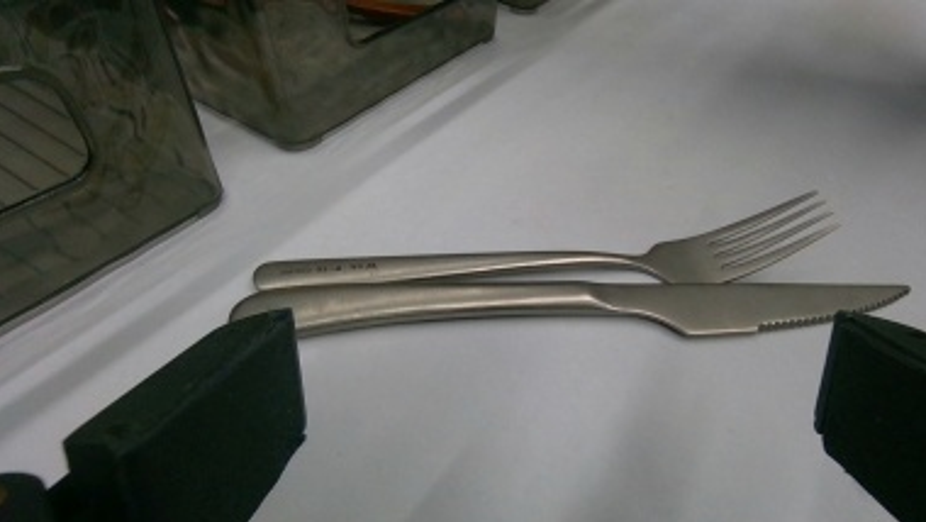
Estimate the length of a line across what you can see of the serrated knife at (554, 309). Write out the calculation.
Real size ≈ 21.5 cm
Edge pixels: (235, 309), (876, 309)
Apparent size = 876 - 235 = 641 px
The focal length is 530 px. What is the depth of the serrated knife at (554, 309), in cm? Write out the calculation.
Depth = focal length * real size / apparent size = 530 * 21.5 / 641 = 17.8 cm
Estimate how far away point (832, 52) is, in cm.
33.7
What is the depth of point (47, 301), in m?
0.153
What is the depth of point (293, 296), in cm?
16.3
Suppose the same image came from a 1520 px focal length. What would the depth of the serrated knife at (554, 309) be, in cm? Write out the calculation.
Depth = focal length * real size / apparent size = 1520 * 21.5 / 641 = 51.0 cm
